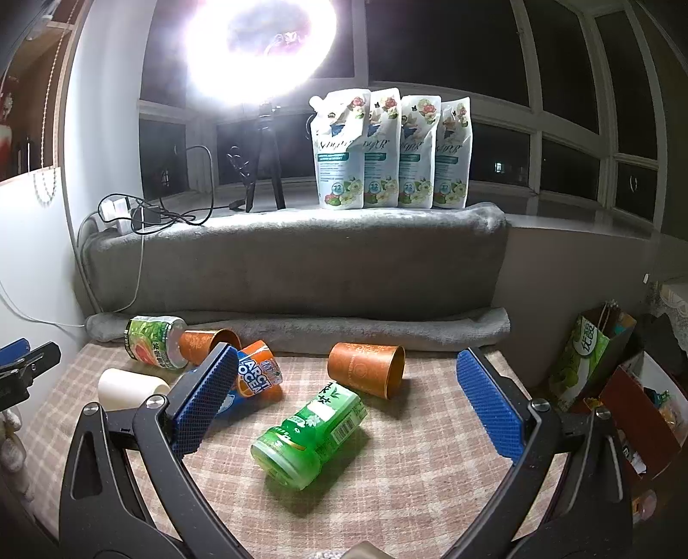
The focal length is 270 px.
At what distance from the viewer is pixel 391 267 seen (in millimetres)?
370

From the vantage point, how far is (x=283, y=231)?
352 millimetres

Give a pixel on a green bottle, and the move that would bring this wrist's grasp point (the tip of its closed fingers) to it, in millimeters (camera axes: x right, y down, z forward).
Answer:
(310, 434), offset (-32, 106, 69)

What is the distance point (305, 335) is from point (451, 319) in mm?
226

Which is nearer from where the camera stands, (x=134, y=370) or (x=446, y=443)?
(x=446, y=443)

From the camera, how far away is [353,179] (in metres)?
0.43

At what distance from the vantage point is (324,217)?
1.170 ft

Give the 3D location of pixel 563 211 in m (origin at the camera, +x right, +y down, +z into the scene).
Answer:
(1.161, -0.320, 1.031)

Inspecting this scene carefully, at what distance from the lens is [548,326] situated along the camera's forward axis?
42.7 cm

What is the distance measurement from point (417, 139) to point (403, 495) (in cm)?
50.6

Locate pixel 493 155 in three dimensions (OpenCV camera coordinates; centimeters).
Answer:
(67.7, -53.1, 99.0)

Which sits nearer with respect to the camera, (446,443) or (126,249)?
(446,443)

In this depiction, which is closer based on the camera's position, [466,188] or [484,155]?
[466,188]

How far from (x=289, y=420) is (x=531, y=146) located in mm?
1417

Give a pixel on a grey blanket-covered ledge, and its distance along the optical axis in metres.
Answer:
[292,257], 0.365 metres

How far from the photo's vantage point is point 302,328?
1.210 feet

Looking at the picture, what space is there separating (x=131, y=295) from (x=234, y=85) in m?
0.43

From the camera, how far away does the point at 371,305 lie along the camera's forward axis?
0.39 m

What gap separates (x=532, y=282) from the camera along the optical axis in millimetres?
385
